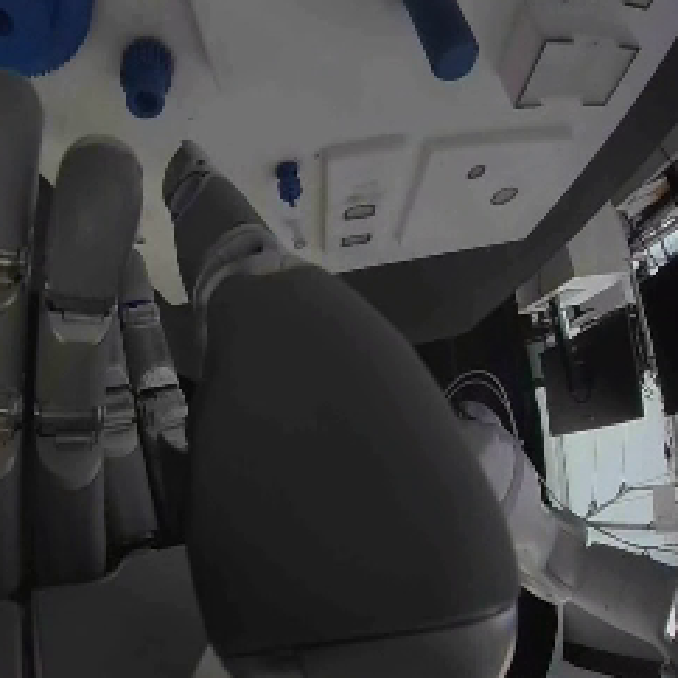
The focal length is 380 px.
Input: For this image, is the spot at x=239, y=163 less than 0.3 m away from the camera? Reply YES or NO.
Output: YES
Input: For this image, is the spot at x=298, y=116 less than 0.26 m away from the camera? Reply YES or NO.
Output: YES
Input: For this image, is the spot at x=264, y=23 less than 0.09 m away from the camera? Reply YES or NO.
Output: NO
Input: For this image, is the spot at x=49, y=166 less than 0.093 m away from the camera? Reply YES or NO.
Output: NO
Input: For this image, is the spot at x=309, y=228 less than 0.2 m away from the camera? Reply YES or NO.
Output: NO
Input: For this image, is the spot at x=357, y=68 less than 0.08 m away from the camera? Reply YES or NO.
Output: NO
